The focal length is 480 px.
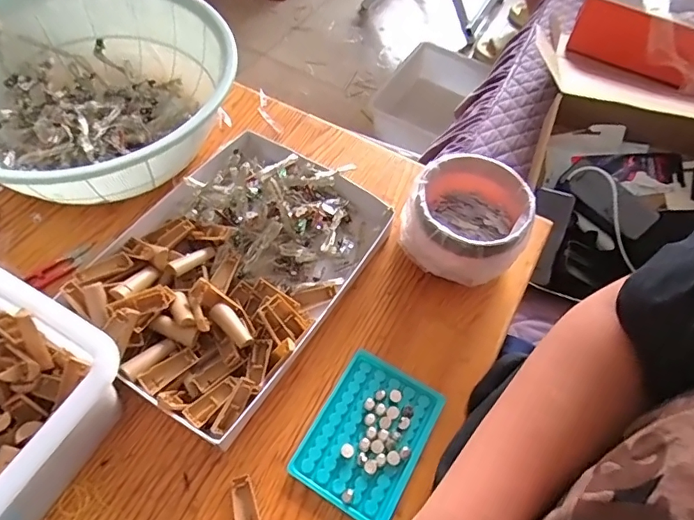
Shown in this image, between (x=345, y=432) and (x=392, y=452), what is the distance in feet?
0.15

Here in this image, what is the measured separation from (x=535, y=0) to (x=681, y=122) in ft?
3.44

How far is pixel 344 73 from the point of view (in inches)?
59.49

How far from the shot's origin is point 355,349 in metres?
0.48

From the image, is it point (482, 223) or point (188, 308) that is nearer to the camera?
point (188, 308)

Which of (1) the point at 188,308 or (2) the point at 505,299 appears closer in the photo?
(1) the point at 188,308

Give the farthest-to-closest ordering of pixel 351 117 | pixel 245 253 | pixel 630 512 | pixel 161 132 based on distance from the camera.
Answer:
pixel 351 117
pixel 161 132
pixel 245 253
pixel 630 512

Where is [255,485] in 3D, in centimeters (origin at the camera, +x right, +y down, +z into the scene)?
(-7.9, 19.4, 41.1)

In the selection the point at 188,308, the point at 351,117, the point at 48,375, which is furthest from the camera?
the point at 351,117

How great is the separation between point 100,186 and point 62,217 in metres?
0.09

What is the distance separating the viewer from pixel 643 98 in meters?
0.75

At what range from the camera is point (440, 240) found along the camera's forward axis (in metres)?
0.47

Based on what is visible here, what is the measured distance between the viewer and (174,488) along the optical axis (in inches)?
15.91

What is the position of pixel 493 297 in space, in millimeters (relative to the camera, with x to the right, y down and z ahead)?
(157, 40, 514)

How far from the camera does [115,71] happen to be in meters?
0.64

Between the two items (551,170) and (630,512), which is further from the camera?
(551,170)

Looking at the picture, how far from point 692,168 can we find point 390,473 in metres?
0.65

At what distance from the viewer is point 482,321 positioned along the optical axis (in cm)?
50.0

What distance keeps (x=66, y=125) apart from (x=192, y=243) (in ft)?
0.69

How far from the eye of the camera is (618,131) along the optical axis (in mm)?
707

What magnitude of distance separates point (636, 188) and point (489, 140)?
22.7 centimetres

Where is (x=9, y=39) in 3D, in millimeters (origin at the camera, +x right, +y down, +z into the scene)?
(-408, -267, 579)

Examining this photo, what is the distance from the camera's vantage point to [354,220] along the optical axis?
0.55m
